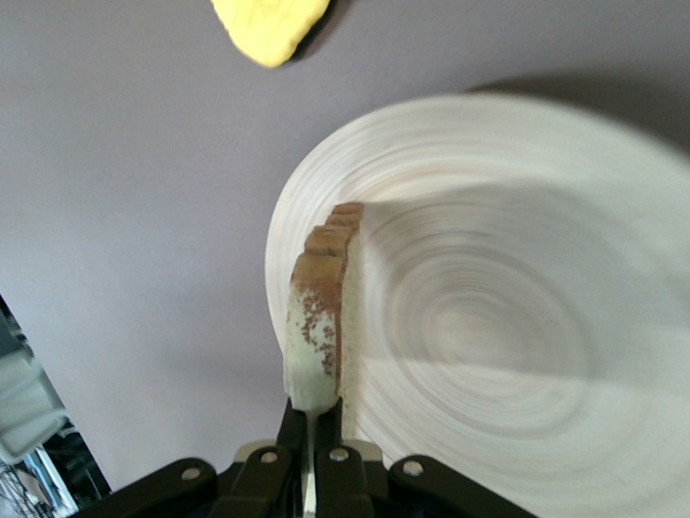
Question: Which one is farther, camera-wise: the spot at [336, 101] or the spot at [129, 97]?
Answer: The spot at [129, 97]

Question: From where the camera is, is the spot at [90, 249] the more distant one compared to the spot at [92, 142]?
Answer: Yes

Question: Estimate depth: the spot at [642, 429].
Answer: 21.9 centimeters

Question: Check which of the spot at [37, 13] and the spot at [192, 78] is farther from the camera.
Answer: The spot at [37, 13]

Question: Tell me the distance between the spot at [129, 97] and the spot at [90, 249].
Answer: 27.4 centimeters

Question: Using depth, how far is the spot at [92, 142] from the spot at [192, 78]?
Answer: 21.2 centimeters

